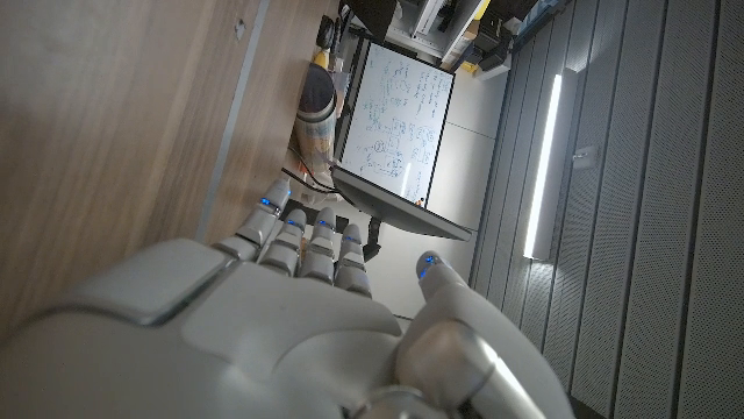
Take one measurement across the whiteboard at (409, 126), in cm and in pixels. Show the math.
Physical size: about 73.5 cm
Edges: (353, 112), (441, 135)
Size in pixels = sqrt((441 - 353)^2 + (135 - 112)^2) = 91 px
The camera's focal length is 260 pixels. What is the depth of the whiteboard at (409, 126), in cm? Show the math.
Distance from the camera = focal length * physical size / size in pixels = 260 * 73.5 / 91 = 210.0 cm
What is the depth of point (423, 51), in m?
2.18
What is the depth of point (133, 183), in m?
0.15
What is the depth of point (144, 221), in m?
0.17
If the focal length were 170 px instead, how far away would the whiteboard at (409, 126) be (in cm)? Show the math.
Distance from the camera = focal length * physical size / size in pixels = 170 * 73.5 / 91 = 137.3 cm
